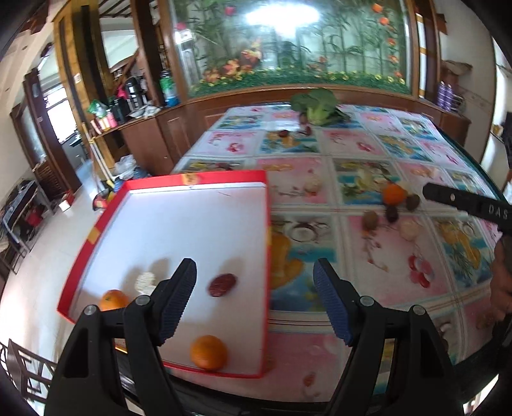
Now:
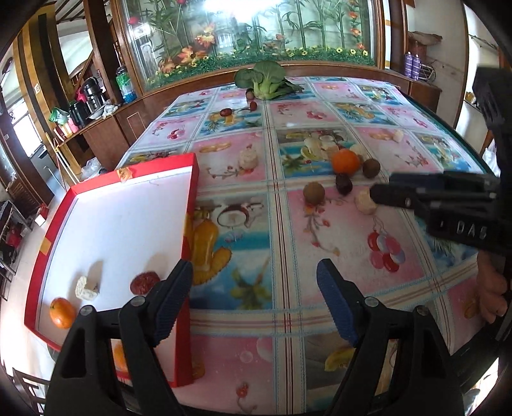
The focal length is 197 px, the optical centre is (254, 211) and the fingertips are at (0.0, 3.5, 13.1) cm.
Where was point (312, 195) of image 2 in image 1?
[371, 222]
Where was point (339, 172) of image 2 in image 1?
[388, 204]
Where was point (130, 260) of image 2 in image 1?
[201, 262]
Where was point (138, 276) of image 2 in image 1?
[217, 277]
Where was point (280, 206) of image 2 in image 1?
[342, 228]
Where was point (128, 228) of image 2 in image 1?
[198, 231]
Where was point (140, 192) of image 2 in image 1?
[207, 199]
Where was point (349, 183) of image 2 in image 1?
[396, 214]
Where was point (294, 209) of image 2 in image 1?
[353, 231]
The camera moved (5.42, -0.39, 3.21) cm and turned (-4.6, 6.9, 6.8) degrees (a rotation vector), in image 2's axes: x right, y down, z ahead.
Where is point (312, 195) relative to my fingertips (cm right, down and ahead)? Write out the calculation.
Match in image 1: (371, 222)
Lens distortion: too large to triangulate
Depth ≈ 19.1 cm
Right of the camera ≈ 5.9 cm
Down from the camera ≈ -1.5 cm
From the fingertips = (right, down, depth) − fingertips = (5.9, -1.5, 19.1) − (0.0, 3.5, 13.1) = (5.9, -5.0, 6.0) cm
Would the fingertips close on that exact spot? no
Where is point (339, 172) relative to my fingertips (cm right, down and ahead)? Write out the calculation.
Match in image 1: (388, 204)
Lens distortion: too large to triangulate
Depth ≈ 21.2 cm
Right of the camera ≈ 10.0 cm
Down from the camera ≈ -4.5 cm
From the fingertips = (right, down, depth) − fingertips = (10.0, -4.5, 21.2) − (0.0, 3.5, 13.1) = (10.0, -8.0, 8.1) cm
Would the fingertips close on that exact spot? no
